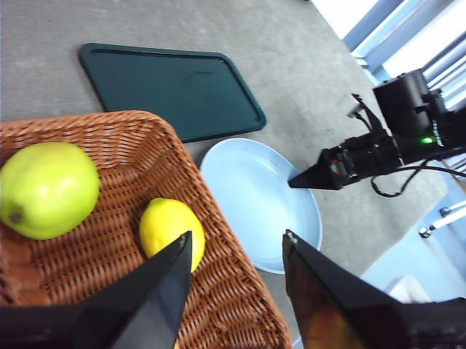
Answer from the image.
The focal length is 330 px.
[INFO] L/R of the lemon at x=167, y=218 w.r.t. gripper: left
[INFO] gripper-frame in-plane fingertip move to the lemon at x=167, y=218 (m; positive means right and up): (-0.066, -0.075)
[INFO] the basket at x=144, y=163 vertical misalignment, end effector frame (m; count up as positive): -0.048
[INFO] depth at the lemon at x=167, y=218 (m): 0.310
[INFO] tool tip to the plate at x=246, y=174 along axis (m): 0.344
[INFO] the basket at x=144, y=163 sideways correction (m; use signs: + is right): -0.107
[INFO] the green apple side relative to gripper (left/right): left
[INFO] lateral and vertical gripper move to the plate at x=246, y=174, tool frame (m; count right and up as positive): (+0.012, -0.099)
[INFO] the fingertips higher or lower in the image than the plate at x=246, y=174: lower
